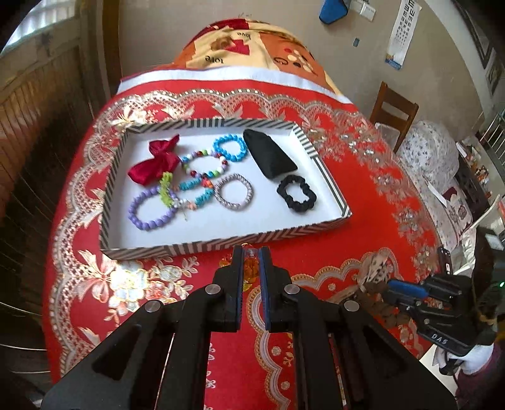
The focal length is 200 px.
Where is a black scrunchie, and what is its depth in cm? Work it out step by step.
Location: (299, 207)
Endpoints: (284, 177), (309, 209)
Apparent span = sqrt((309 - 284)^2 + (209 - 177)^2) = 41 px
Actual span: about 6.1 cm
Distance = focal length * actual span / apparent span = 200 * 6.1 / 41 = 29.8 cm
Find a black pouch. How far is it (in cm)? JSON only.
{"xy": [270, 158], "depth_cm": 29.5}
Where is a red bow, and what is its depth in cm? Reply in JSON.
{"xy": [146, 171], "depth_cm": 24.3}
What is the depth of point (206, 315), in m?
0.065
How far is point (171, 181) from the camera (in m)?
0.268
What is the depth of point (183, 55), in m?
0.441
